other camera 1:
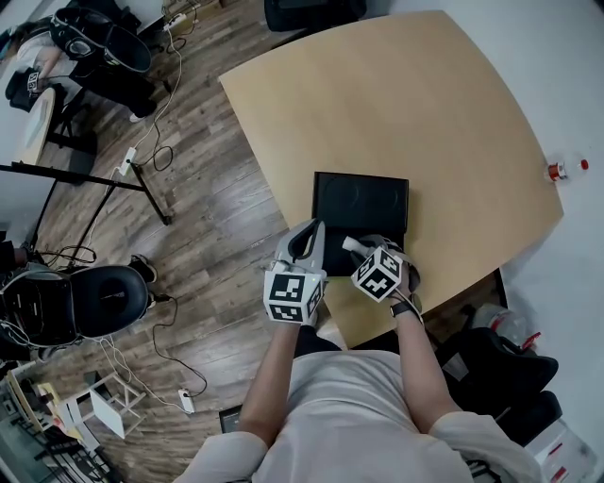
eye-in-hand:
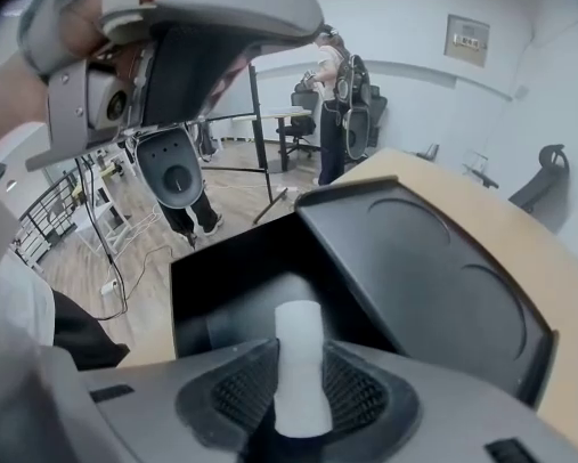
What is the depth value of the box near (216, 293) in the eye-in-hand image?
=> about 20.8 cm
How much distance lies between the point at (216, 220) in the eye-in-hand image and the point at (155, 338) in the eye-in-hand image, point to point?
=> about 106.0 cm
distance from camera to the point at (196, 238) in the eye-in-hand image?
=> about 152.0 cm
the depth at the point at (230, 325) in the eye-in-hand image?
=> about 18.6 cm
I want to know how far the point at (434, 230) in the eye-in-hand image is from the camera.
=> about 14.0 cm
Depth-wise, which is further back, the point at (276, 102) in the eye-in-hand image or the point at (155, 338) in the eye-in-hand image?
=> the point at (276, 102) in the eye-in-hand image
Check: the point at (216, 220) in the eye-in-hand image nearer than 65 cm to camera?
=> no
